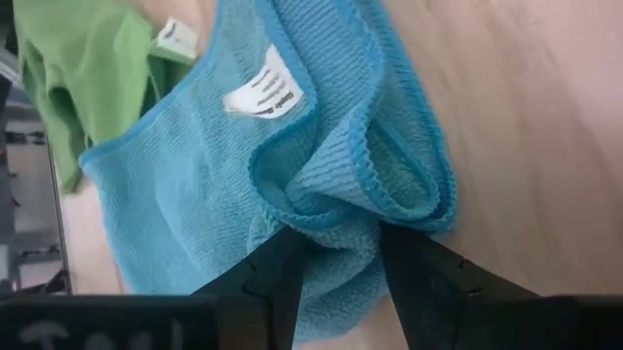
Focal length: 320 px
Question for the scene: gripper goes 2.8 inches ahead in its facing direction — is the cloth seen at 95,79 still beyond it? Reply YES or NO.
YES
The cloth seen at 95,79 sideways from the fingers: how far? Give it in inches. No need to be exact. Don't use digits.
Left seven inches
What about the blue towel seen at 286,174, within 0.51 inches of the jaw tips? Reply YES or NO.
NO
